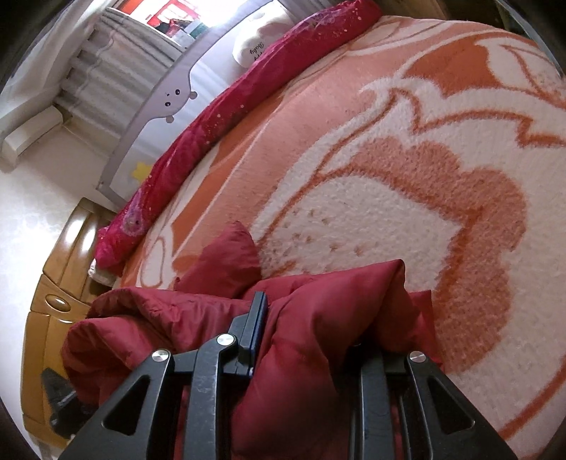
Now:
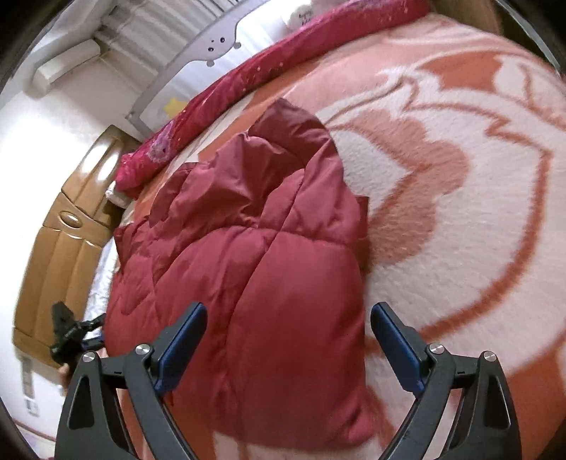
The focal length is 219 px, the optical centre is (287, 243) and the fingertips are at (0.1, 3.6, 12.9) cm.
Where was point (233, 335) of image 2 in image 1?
out of view
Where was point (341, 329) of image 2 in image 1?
out of view
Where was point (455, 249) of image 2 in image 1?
[536, 322]
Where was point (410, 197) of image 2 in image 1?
[473, 266]
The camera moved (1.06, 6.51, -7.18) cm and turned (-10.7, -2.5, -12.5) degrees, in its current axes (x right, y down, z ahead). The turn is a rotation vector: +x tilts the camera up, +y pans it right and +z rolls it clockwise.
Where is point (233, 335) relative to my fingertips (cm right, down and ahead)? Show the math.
Match in image 1: out of view, so can't triangulate
Depth by eye ≈ 12.5 cm
Right of the camera ≈ -3.4 cm
Down from the camera ≈ 5.8 cm
From the fingertips = (right, down, depth) − fingertips = (-3.4, 5.8, 12.5) − (0.1, 3.6, 12.9) = (-3.5, 2.2, -0.4) cm
If I closed now, would that point be between the fingertips? no
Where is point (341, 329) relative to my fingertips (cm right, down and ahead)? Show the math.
Match in image 1: out of view, so can't triangulate
Depth by eye ≈ 11.0 cm
Right of the camera ≈ 2.9 cm
Down from the camera ≈ 4.7 cm
From the fingertips = (right, down, depth) − fingertips = (2.9, 4.7, 11.0) − (0.1, 3.6, 12.9) = (2.8, 1.1, -1.9) cm
If I closed now, would that point be between the fingertips? maybe
